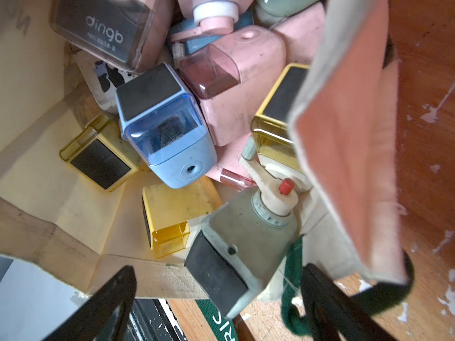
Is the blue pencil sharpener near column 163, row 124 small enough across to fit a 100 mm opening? yes
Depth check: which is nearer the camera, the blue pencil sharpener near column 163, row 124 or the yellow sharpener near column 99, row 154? blue pencil sharpener
